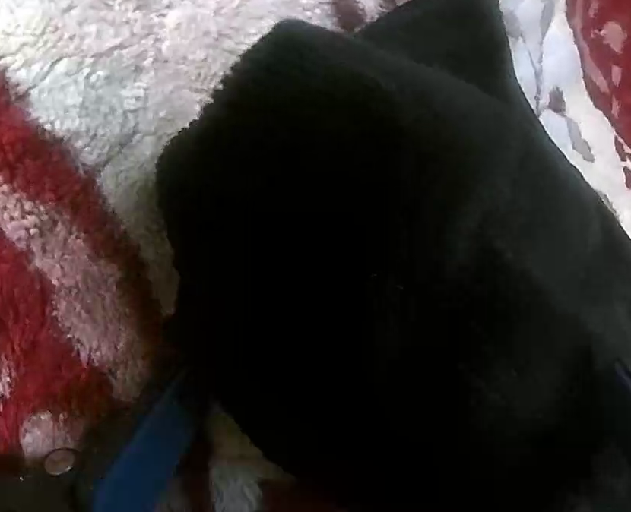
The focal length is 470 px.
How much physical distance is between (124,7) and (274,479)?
11.4 cm

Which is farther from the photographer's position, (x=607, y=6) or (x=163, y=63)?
(x=607, y=6)

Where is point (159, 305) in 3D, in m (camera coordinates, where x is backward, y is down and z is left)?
(-0.106, 0.012, 0.037)

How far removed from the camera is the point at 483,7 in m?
0.138

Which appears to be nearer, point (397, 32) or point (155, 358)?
point (155, 358)

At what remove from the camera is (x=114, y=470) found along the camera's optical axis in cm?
7.4

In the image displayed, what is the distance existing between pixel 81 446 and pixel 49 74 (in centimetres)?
7.5

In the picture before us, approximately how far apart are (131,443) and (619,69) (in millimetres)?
359

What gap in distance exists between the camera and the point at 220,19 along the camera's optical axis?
9.5cm

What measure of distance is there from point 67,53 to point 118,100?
16mm

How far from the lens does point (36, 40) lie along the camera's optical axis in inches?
2.73

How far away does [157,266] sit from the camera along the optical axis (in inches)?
4.14

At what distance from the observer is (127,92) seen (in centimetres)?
8.8

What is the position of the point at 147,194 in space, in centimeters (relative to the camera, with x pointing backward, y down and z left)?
(-10.0, -1.3, 3.8)

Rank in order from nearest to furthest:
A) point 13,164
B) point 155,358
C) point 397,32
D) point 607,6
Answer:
point 13,164 → point 155,358 → point 397,32 → point 607,6

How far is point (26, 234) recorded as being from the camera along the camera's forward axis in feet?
0.267

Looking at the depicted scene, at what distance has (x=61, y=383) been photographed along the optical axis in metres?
0.088
